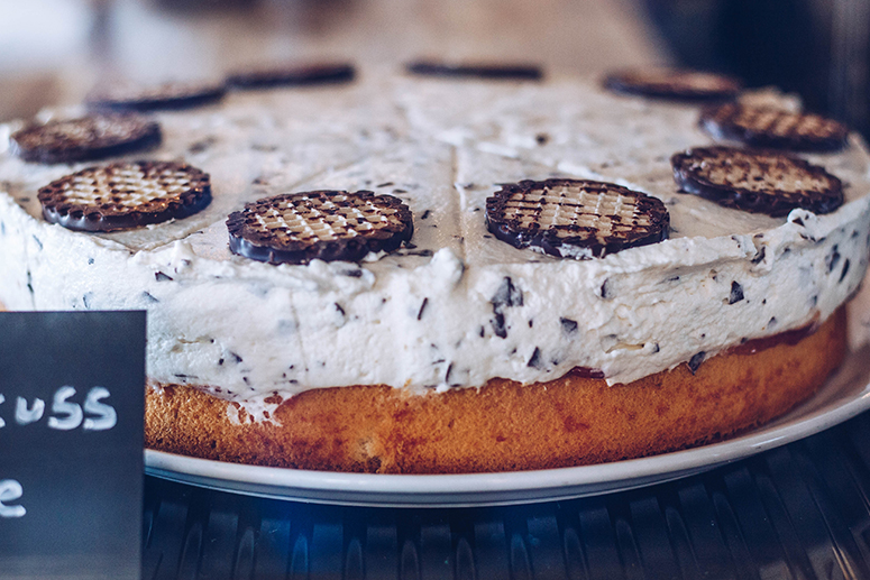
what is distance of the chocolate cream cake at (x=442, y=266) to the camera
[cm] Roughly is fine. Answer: 40
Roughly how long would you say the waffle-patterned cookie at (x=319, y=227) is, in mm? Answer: 54
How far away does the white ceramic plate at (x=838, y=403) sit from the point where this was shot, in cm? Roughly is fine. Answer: 44
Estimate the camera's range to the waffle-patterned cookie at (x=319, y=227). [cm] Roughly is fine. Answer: 42
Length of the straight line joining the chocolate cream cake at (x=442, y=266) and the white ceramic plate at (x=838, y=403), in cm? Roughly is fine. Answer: 14
